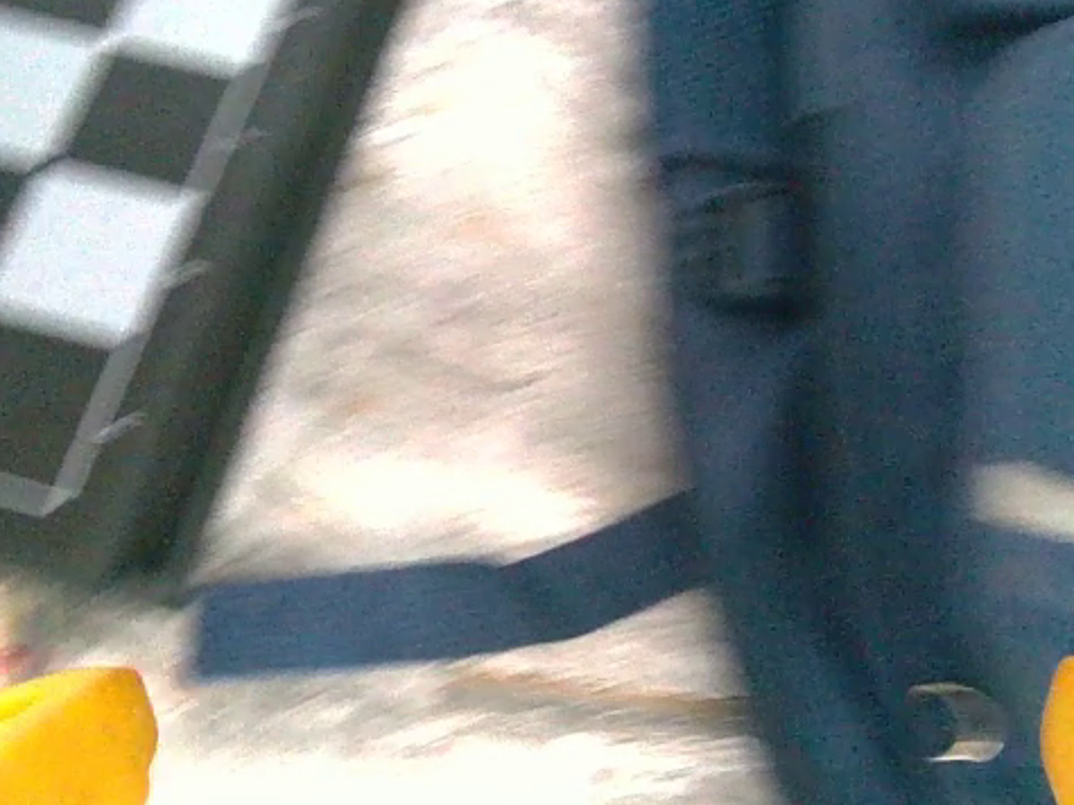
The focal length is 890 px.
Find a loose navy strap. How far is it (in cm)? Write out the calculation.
Location: (446, 609)
Edge pixels: (196, 648), (694, 555)
Size in pixels = √((694 - 196)² + (648 - 555)²) = 507 px
Physical size ≈ 13.1 cm
Distance = focal length × physical size / size in pixels = 890 × 13.1 / 507 = 23.0 cm
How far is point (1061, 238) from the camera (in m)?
0.164
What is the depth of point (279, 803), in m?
0.217
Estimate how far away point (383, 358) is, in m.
0.255
